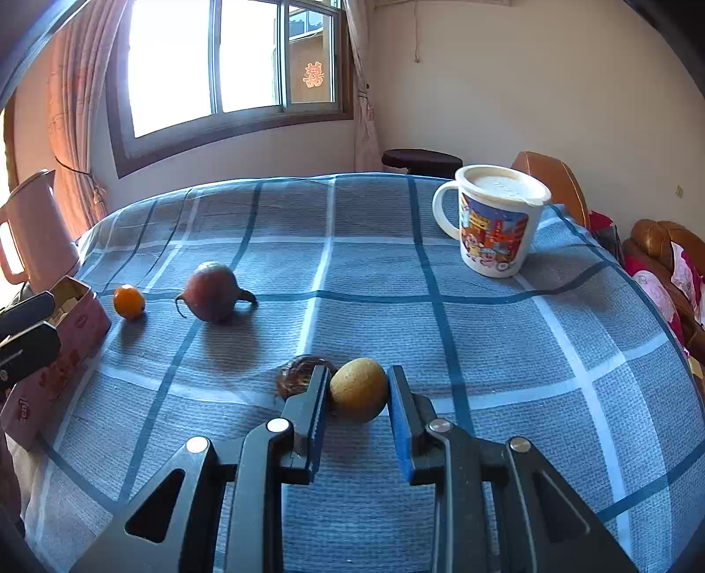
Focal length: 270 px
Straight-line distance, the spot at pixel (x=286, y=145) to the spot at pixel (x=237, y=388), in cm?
About 177.8 centimetres apart.
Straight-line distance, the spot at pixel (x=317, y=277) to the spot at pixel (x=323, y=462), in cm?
About 16.8 centimetres apart.
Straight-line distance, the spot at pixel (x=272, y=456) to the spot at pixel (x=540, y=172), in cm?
About 131.1 centimetres apart.
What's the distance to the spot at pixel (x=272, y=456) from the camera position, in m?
Approximately 0.066 metres.
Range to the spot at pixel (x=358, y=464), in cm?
12.8 centimetres or so.
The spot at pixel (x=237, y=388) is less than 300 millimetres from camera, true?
yes
